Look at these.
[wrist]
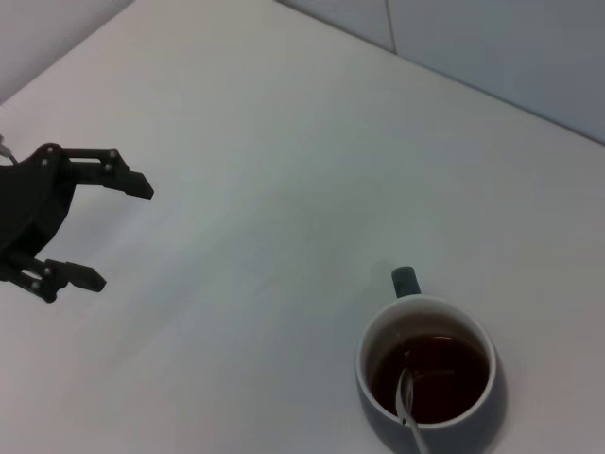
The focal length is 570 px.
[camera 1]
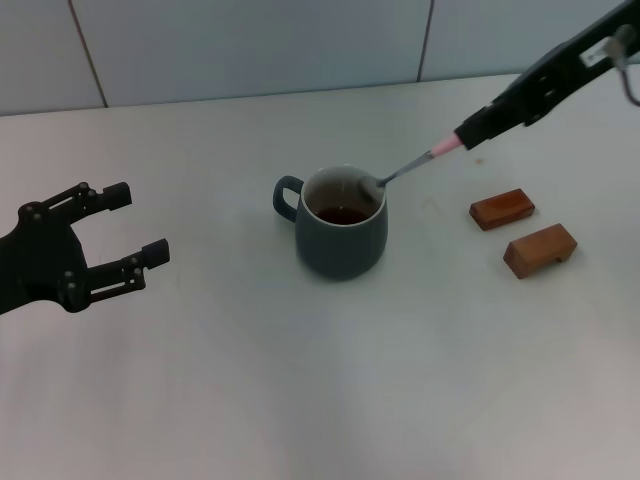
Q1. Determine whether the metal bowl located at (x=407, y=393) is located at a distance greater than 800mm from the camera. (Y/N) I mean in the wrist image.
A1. N

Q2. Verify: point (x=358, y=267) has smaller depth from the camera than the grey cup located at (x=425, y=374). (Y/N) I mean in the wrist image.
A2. N

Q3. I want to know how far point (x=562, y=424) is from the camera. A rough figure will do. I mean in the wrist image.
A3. 370mm from the camera.

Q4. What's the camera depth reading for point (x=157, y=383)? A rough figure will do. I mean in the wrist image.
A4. Somewhere near 463mm.

